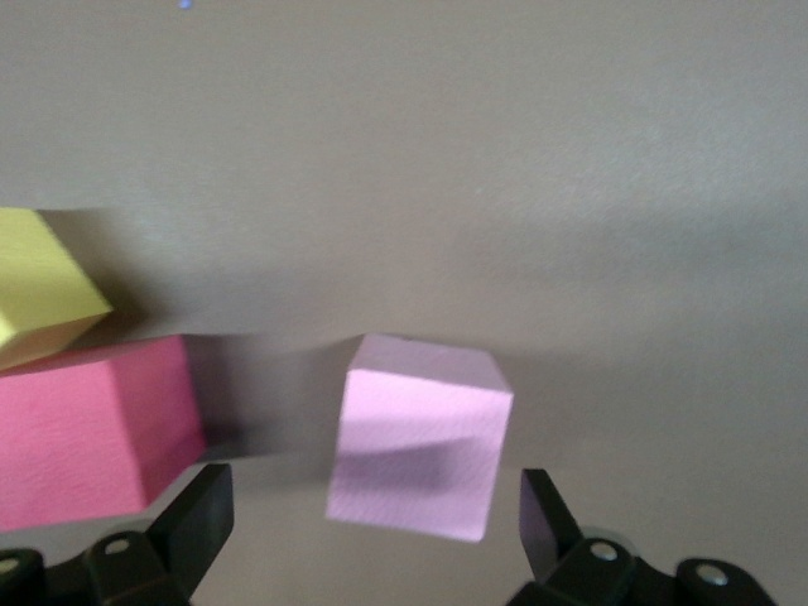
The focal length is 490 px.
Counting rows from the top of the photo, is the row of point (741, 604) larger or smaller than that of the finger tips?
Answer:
Larger
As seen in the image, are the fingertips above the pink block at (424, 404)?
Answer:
No
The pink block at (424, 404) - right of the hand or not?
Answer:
Yes
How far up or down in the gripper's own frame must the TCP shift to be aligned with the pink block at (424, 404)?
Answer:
1.1 in up
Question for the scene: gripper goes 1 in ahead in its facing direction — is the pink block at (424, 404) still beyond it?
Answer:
No
